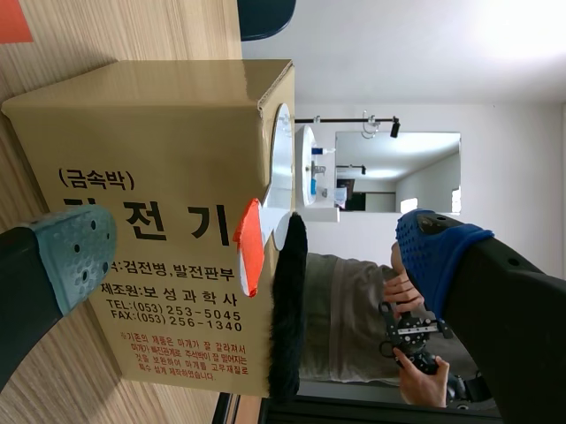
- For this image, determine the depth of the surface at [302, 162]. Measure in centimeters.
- 219.9 cm
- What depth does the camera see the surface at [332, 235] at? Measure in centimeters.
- 242.1 cm
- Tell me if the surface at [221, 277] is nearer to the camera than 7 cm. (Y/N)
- N
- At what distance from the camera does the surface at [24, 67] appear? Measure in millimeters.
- 147 mm
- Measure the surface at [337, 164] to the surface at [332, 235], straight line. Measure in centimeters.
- 67.3 cm
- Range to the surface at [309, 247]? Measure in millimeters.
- 2430 mm
